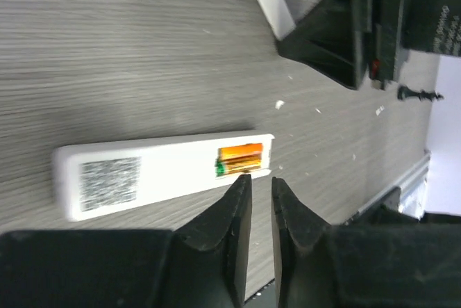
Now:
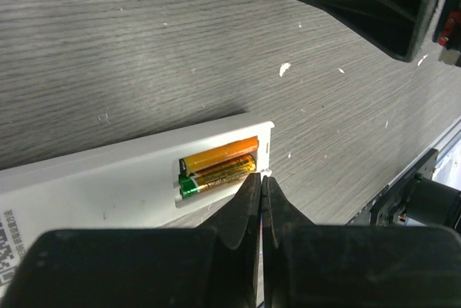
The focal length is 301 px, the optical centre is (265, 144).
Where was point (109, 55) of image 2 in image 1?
[185, 83]
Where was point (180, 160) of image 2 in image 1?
[219, 149]
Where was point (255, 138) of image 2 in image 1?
[261, 144]
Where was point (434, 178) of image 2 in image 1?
[400, 212]
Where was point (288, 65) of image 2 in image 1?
[282, 102]
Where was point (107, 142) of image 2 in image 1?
[175, 135]
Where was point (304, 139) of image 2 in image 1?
[291, 157]
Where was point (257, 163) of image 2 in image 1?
[261, 163]
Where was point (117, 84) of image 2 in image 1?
[186, 101]
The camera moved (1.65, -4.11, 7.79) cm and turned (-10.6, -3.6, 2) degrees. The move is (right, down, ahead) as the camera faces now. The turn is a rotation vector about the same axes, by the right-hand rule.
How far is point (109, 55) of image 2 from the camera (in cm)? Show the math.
In image 1: (185, 83)
Lens distortion: small
Corrected for the turn = (185, 83) rotated by (10.6, 3.6, -2) degrees = (198, 26)
Disparity in x = 198 − 109 = 89 px
Pixels from centre = 198 − 265 = -67 px
Depth = (focal length × move right − pixels from centre × move ahead) ÷ disparity = (301 × 1.65 − (-67) × 7.79) ÷ 89 = (496.65 − (-521.93)) ÷ 89 = 1018.58 ÷ 89 = 11.4 cm
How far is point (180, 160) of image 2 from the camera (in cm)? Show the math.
In image 1: (219, 149)
Lens distortion: small
Corrected for the turn = (219, 149) rotated by (10.6, 3.6, -2) degrees = (237, 94)
Disparity in y = 94 − 160 = -66 px
Pixels from centre = 94 − 144 = -50 px
Depth = (focal length × move down − pixels from centre × move ahead) ÷ disparity = (301 × (-4.11) − (-50) × 7.79) ÷ (-66) = (-1237.11 − (-389.5)) ÷ (-66) = -847.61 ÷ (-66) = 12.8 cm
